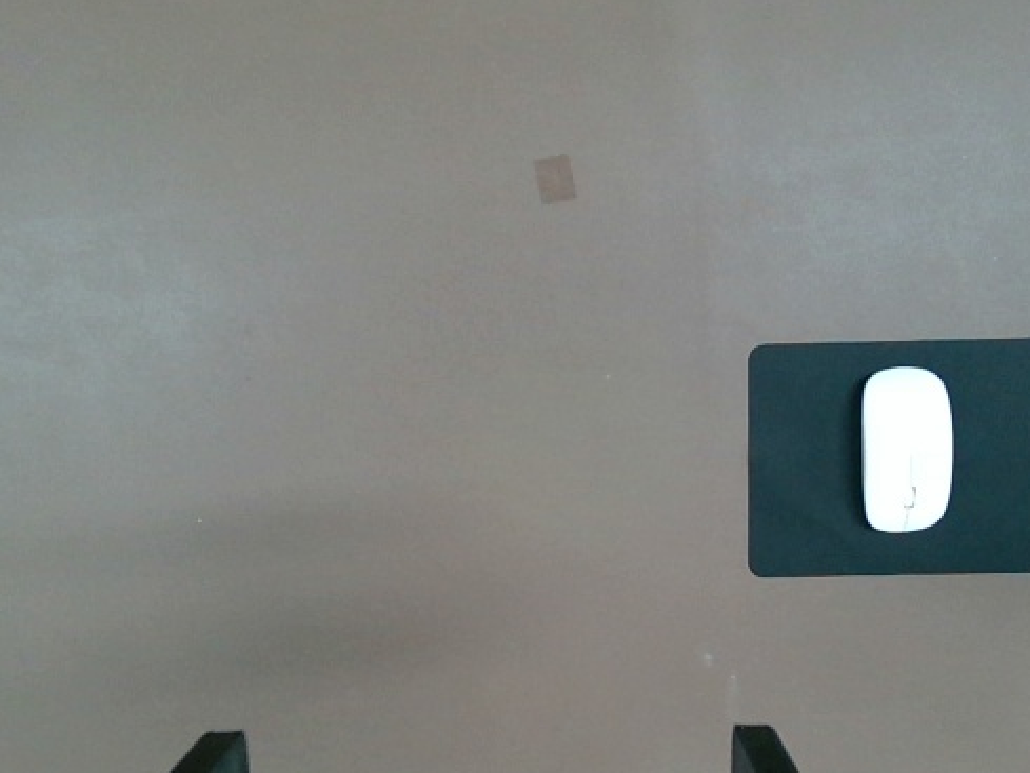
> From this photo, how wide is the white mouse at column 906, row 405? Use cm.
I'd put it at 6.0 cm.
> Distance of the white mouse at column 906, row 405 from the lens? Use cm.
I'd say 53.9 cm.
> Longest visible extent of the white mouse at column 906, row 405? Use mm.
Probably 111 mm.
